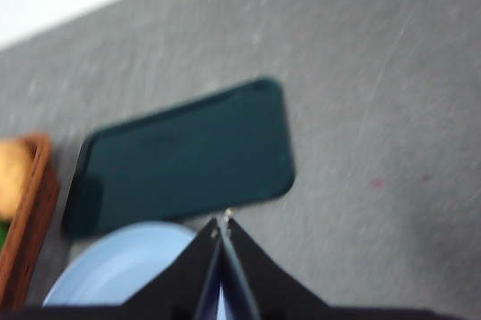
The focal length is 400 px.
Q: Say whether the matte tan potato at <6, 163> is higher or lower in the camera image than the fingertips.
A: Higher.
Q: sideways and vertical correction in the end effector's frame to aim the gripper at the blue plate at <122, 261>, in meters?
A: 0.094 meters to the left, 0.163 meters down.
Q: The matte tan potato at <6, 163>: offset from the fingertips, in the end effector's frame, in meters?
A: 0.233 meters to the left, 0.098 meters down, 0.298 meters forward.
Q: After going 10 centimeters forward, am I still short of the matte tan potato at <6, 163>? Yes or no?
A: Yes.
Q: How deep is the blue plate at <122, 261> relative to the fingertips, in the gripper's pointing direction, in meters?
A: 0.213 meters.
